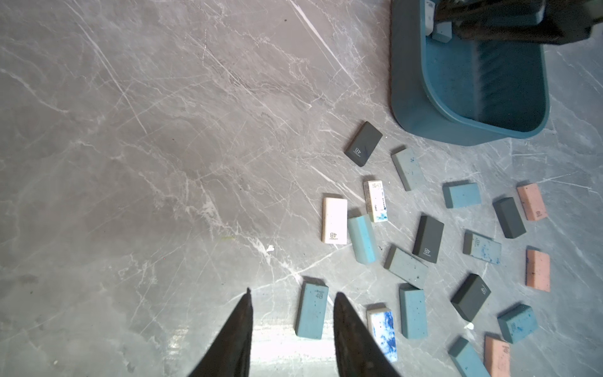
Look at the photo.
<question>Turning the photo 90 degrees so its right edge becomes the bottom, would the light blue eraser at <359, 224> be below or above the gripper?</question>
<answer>below</answer>
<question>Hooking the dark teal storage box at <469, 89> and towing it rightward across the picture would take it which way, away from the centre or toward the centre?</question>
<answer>away from the centre</answer>
